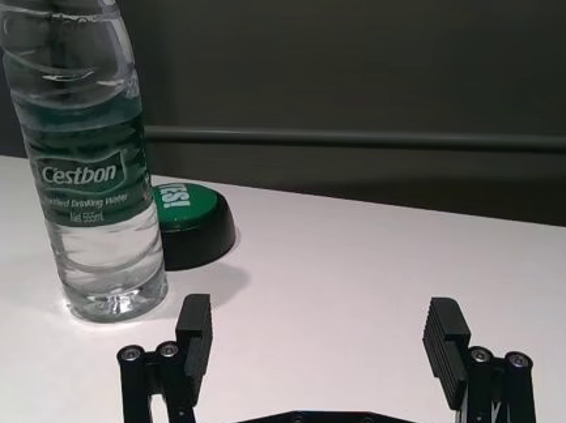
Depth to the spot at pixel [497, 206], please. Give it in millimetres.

947 mm

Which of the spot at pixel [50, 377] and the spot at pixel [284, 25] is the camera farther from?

the spot at pixel [284, 25]

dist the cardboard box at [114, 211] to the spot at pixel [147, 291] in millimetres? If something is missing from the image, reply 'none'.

none

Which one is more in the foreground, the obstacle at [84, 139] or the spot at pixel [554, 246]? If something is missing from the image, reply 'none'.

the obstacle at [84, 139]

